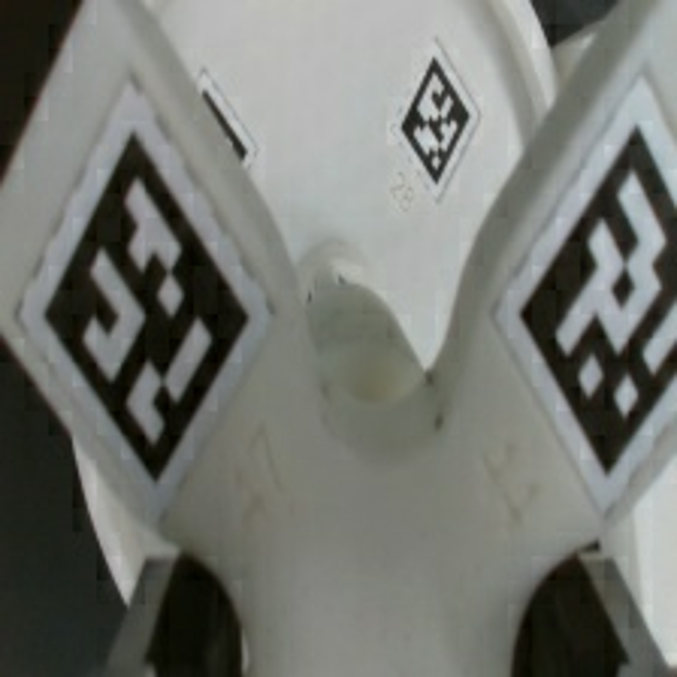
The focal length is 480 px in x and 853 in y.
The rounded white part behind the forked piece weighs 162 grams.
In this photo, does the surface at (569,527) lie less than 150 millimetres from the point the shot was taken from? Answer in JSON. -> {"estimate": true}
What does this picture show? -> A close-up of a white, forked part with a large black-and-white square marker on each arm, in front of a rounded white surface that carries smaller markers.
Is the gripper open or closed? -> The gripper looks open, with a gap between its two tagged fingers.
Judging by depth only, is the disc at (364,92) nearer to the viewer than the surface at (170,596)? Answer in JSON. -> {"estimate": false}
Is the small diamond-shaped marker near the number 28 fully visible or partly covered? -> Fully visible
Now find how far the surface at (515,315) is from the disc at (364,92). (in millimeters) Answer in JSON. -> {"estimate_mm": 138}
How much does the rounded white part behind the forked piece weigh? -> It weighs 162 grams.
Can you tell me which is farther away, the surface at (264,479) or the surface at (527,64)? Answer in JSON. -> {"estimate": "surface at (527,64)"}
